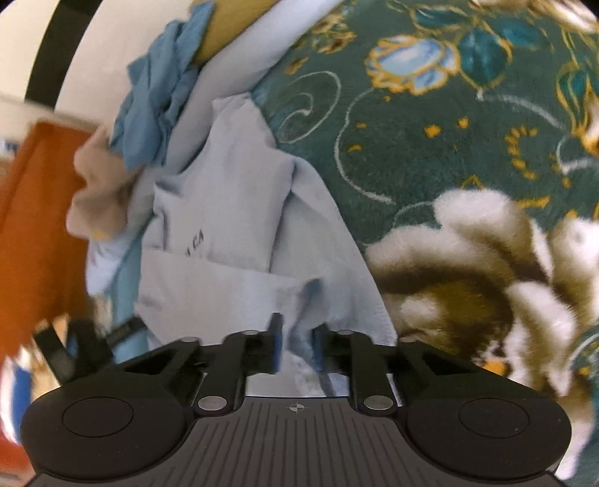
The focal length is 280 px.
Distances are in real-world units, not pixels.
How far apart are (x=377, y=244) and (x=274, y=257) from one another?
7.6 centimetres

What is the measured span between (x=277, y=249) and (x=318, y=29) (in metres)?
0.26

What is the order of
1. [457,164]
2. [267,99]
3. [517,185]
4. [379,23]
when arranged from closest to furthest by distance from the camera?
[517,185]
[457,164]
[379,23]
[267,99]

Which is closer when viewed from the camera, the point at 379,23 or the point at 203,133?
the point at 379,23

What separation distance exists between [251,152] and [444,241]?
174mm

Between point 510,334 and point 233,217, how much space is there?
0.726ft

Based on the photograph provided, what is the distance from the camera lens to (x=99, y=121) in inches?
54.14

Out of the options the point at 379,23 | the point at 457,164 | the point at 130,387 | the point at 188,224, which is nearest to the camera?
the point at 130,387

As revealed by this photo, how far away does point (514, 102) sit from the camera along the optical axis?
103mm

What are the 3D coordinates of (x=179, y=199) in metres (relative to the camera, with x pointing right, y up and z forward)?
(-0.169, 0.082, 0.371)

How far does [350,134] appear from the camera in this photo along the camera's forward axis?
0.18 metres

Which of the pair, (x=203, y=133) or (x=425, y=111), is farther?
(x=203, y=133)

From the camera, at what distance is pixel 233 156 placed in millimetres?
249

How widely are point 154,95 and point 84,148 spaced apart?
223 mm

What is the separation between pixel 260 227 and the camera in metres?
0.21

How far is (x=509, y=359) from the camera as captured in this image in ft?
0.30

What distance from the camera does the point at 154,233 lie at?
387 millimetres

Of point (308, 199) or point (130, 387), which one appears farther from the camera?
point (308, 199)

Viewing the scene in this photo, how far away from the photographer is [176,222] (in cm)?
36.9

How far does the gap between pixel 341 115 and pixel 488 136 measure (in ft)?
0.37

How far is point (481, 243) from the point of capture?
0.371 ft

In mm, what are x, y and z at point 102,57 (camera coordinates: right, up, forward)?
(-1141, 1174, 1013)

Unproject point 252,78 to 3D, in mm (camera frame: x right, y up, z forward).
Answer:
(-54, 217, 287)
